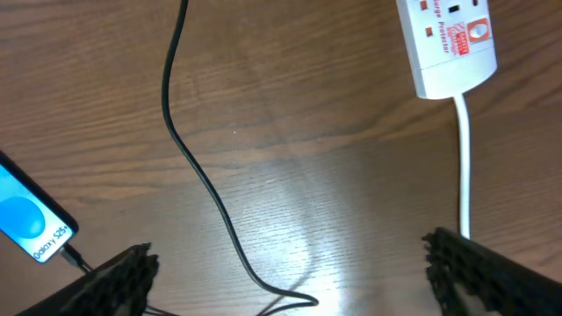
> How far should I advance the hand so its fingertips are level with the white adapter @ (445,25) in cm?
19.3
> From the hand camera, give the white adapter @ (445,25)'s vertical offset from the gripper centerline. Give it in cm.
7.3 up
> What's the horizontal offset of the white adapter @ (445,25) from the tool tip in this view in cm?
14.1 right
